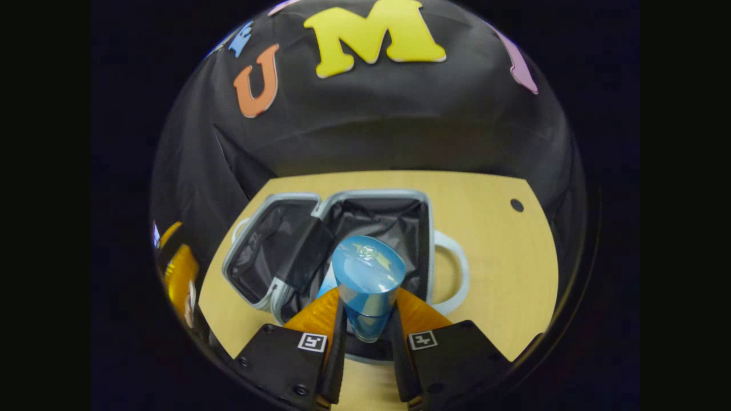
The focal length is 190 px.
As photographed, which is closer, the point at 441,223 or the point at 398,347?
the point at 398,347

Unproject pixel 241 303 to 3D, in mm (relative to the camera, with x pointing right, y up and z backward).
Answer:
(-302, -226, -347)

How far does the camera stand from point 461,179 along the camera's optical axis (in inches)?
20.05

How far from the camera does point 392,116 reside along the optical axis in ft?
1.578

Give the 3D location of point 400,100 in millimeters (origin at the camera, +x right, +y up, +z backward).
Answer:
(107, 404, -431)

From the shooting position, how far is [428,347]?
0.193 feet

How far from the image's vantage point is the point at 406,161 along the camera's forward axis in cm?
59.5

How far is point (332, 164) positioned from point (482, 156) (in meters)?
0.532

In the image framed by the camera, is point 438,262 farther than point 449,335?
Yes

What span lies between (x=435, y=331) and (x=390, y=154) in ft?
2.004

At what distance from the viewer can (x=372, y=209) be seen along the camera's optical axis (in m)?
0.423

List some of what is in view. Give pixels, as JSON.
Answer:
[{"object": "tube", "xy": [326, 283]}, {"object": "suitcase", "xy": [297, 240]}]

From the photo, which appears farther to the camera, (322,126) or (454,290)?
(322,126)

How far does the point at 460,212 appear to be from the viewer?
0.425 metres

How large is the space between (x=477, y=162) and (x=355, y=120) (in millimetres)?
433

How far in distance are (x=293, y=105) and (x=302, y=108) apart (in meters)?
0.032

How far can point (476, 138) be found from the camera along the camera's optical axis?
0.465 metres

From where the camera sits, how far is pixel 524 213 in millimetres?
368
